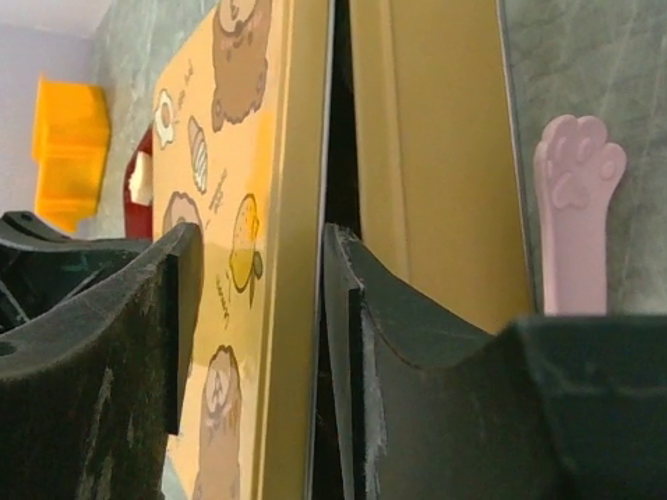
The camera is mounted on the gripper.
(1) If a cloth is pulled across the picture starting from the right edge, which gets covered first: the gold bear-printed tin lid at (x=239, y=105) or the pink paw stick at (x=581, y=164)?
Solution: the pink paw stick
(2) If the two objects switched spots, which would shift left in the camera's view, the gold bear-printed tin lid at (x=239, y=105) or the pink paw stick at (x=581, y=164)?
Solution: the pink paw stick
